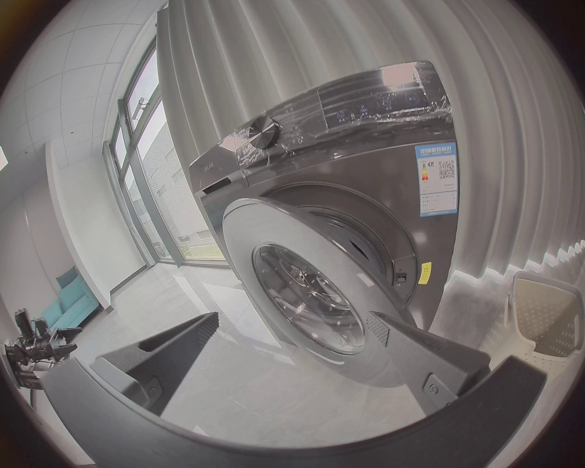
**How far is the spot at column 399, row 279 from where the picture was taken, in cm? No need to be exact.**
Roughly 28 cm.

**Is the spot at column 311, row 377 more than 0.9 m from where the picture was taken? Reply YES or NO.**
NO

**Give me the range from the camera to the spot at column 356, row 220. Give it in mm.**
It's 270 mm away.

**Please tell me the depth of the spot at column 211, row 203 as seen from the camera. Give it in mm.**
406 mm.

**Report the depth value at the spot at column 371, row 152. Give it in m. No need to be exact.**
0.20 m.

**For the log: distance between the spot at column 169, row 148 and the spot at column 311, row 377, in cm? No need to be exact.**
218 cm or so.

